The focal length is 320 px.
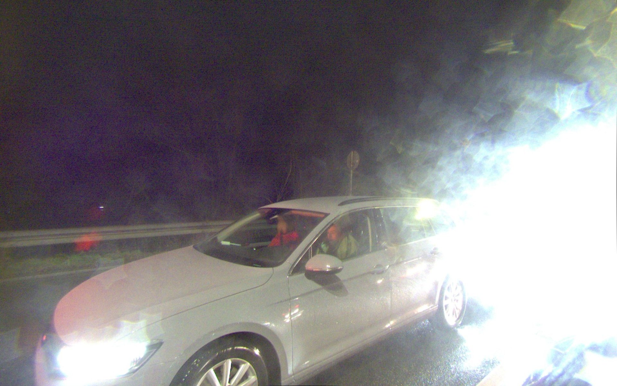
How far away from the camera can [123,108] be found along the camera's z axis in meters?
14.5

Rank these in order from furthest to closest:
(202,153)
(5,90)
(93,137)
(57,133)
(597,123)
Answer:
(597,123), (57,133), (202,153), (93,137), (5,90)

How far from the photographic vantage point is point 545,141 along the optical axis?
3666cm

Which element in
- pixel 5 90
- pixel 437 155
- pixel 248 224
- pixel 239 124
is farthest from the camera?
pixel 437 155

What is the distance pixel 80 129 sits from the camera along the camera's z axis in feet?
42.8

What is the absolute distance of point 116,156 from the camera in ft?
44.8

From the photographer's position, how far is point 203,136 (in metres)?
18.0

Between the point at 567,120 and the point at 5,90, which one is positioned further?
the point at 567,120

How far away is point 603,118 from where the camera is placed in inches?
2138

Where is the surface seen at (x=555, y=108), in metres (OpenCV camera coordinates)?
(33.09, -10.21, 41.99)

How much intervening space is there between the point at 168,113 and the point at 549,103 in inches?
1876

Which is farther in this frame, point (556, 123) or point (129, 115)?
point (556, 123)

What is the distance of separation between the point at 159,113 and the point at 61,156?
65659 mm

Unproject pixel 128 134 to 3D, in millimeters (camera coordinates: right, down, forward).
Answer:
(-8175, -2455, 14804)

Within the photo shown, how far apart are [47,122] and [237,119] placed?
14.2 meters

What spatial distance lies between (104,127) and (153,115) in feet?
8.26

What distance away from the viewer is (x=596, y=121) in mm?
54975

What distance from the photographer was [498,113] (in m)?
45.5

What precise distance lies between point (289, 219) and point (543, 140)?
42.3 meters

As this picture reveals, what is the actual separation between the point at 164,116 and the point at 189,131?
227cm

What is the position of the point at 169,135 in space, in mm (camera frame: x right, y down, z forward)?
(-7403, -2864, 17551)

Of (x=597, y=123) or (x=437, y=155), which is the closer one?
(x=437, y=155)

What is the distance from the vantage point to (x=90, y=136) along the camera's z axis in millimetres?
13675
